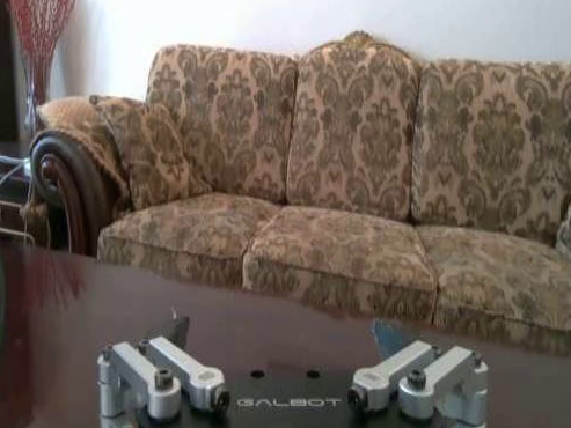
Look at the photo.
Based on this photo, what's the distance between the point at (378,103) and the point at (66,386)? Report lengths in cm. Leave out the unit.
147

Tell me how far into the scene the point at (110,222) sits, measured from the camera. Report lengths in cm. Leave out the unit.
134

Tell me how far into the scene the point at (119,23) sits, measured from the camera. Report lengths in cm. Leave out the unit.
217

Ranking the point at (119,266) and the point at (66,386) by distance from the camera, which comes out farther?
point at (119,266)

